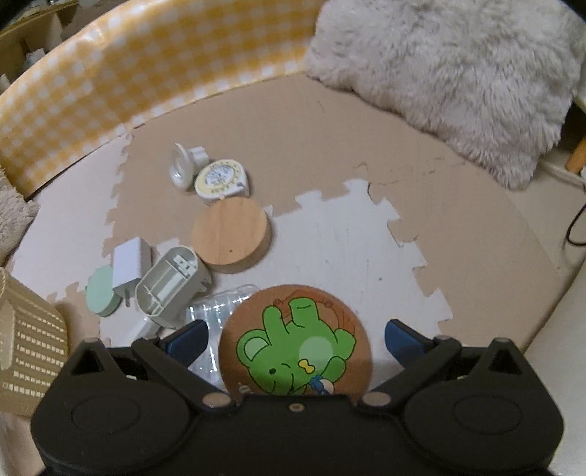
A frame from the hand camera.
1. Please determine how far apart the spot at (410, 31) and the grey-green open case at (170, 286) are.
33.6 cm
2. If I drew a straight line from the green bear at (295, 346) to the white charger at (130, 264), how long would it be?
16.1 cm
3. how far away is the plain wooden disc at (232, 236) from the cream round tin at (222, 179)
7.1 cm
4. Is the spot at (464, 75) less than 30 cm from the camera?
yes
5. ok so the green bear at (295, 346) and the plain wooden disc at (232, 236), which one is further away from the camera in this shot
the plain wooden disc
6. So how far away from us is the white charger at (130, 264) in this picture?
20.9 cm
